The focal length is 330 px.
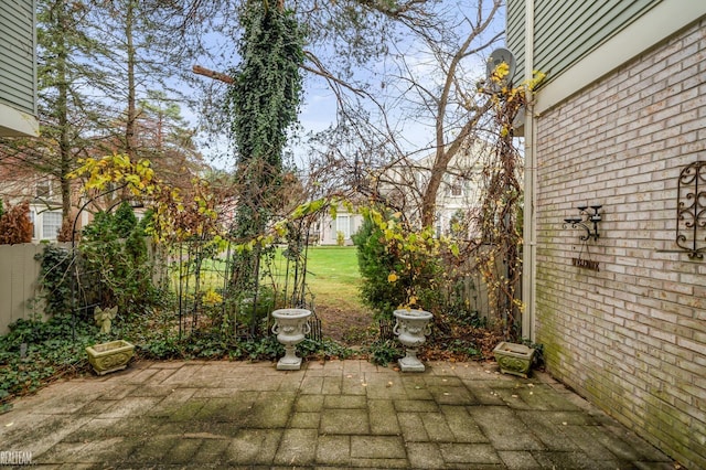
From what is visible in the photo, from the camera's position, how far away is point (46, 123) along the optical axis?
23.9 ft

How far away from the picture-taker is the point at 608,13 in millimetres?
2629

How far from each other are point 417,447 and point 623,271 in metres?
2.01

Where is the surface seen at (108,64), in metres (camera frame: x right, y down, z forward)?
(-5.73, -3.99, 7.62)

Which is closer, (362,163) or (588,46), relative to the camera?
(588,46)

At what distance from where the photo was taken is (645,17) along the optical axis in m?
2.29

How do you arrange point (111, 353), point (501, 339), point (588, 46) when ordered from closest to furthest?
1. point (588, 46)
2. point (111, 353)
3. point (501, 339)

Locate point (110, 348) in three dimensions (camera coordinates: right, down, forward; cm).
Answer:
(-260, 121, 349)

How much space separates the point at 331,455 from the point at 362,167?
9.97ft

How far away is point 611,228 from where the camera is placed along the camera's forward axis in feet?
8.53

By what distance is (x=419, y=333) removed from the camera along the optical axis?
357cm

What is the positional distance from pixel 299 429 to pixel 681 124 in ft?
10.8

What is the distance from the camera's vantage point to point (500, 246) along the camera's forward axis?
409 centimetres

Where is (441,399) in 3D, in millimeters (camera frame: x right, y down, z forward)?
(784, 1456, 2869)

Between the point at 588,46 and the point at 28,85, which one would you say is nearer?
the point at 588,46

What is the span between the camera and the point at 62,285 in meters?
4.49

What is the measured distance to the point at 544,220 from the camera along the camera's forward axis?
139 inches

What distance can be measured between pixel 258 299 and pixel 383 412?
2.11 meters

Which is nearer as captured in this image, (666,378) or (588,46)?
(666,378)

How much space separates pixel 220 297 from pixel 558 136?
4152 millimetres

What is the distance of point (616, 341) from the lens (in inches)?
98.9

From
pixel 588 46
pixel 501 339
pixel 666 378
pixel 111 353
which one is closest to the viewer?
pixel 666 378

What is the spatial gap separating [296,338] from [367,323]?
2.11m
